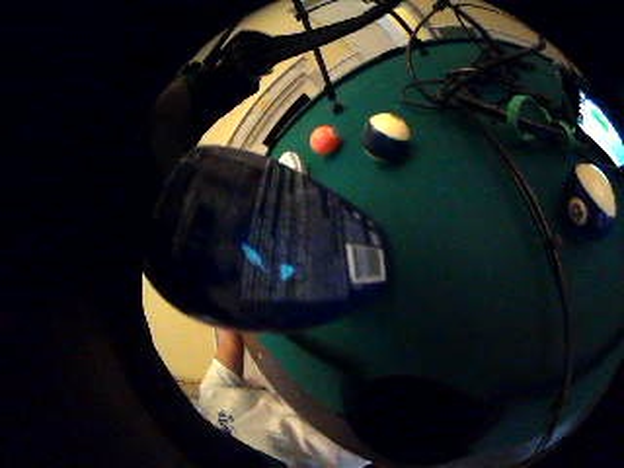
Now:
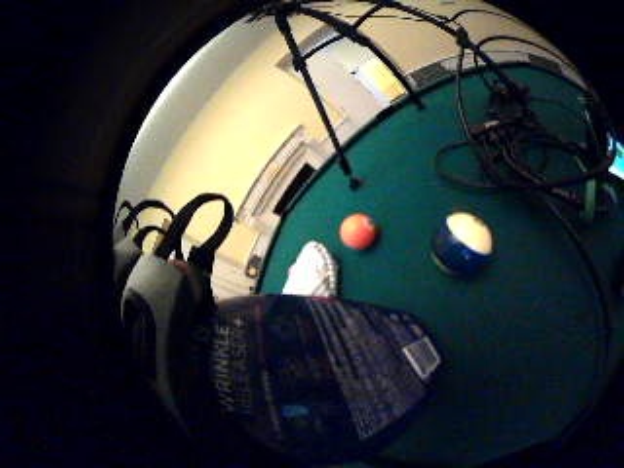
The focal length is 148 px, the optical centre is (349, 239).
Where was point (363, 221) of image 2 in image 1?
[329, 130]
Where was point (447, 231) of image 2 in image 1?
[370, 125]
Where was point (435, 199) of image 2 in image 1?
hidden
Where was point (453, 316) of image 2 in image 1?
[376, 195]
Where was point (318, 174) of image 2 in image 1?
[311, 103]
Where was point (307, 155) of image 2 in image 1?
[305, 85]
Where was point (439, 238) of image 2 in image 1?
[364, 131]
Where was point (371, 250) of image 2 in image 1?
[334, 156]
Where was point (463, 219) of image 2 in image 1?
[385, 117]
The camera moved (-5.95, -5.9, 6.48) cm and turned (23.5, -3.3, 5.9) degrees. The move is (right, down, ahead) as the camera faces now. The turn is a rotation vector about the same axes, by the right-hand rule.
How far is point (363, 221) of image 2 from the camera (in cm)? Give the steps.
Match in image 1: (329, 130)
Lens distortion: too large to triangulate
Depth by eye ≈ 22.7 cm
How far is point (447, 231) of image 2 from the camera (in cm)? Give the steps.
Match in image 1: (370, 125)
Lens distortion: too large to triangulate
Depth by eye ≈ 11.2 cm
